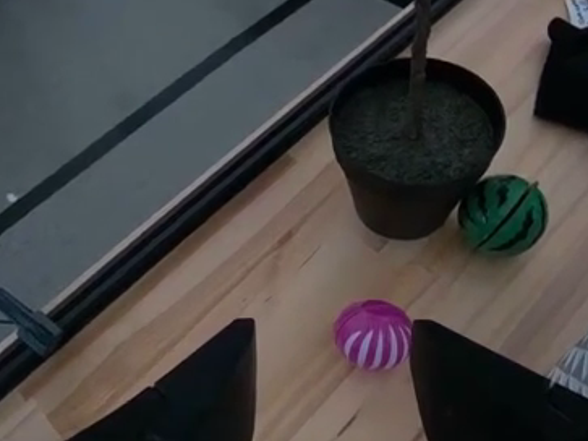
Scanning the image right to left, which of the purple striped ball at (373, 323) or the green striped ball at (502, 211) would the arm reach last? the purple striped ball
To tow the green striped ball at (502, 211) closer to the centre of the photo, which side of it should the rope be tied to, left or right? left
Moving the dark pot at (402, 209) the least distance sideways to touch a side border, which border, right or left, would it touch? right
